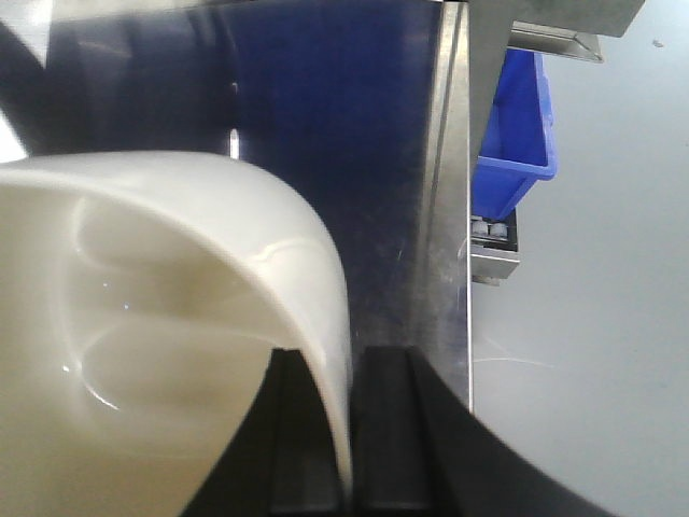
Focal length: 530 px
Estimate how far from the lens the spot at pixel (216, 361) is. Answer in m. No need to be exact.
0.17 m
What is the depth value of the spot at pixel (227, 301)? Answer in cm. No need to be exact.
17 cm
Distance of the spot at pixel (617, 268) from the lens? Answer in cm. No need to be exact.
133 cm
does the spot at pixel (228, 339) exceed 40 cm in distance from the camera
No
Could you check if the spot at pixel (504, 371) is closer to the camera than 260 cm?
Yes
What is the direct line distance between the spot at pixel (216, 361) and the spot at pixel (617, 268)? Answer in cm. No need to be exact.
136 cm
